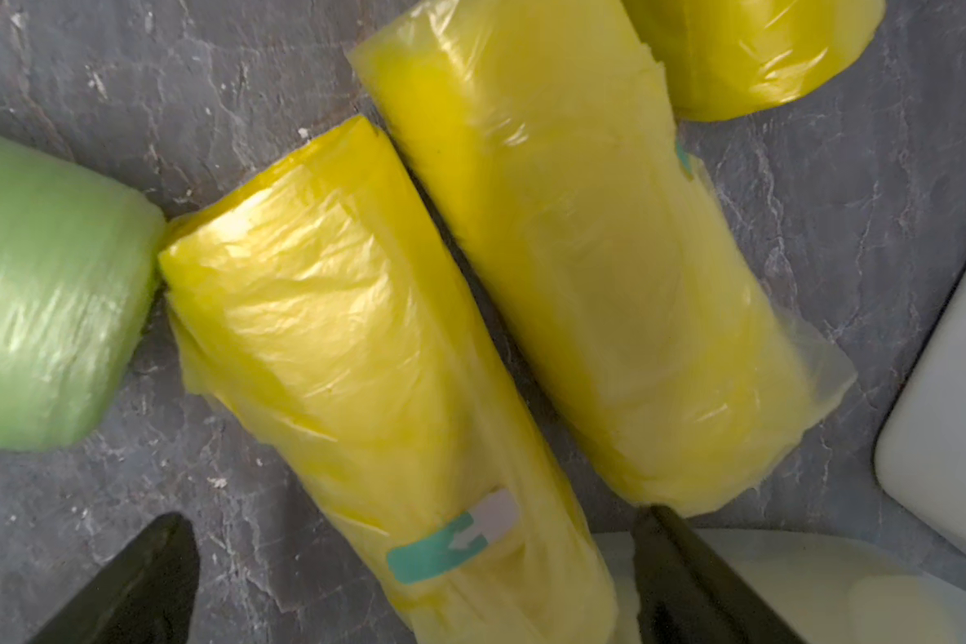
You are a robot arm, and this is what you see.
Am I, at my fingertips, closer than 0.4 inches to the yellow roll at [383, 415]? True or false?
false

